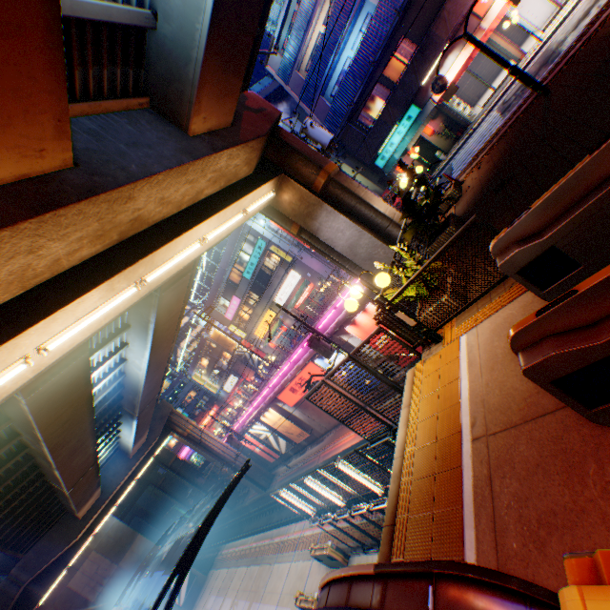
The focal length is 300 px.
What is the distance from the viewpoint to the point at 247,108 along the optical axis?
11.1 metres

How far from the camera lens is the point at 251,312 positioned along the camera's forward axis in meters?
39.3

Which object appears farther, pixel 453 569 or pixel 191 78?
pixel 191 78

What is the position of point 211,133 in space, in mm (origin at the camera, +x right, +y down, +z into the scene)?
(-2669, -4864, 8672)

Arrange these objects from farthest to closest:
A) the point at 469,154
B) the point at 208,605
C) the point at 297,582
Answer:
the point at 208,605
the point at 297,582
the point at 469,154

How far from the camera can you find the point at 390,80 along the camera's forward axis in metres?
20.8

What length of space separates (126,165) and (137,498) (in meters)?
61.3

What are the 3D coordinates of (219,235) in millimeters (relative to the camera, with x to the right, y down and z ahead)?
(-2858, -2315, 10219)

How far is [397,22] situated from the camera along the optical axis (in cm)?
1770

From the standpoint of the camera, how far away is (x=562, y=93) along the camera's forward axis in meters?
8.30

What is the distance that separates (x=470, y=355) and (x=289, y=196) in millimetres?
10099

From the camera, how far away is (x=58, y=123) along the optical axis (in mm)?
4957

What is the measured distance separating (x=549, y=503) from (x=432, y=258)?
3816 millimetres

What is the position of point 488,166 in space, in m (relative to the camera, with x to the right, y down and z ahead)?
(6.25, -4.72, 10.39)

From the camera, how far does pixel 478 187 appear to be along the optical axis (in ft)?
32.6

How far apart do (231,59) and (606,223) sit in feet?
28.5

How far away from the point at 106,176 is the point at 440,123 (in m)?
22.6

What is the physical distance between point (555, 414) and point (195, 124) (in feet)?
30.9

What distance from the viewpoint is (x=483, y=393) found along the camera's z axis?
13.7 ft

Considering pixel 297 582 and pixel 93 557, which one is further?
pixel 93 557

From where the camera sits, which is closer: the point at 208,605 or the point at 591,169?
the point at 591,169

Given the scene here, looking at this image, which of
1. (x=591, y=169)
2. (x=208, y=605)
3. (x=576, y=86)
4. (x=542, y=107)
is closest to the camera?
(x=591, y=169)

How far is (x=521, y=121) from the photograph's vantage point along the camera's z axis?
33.1ft
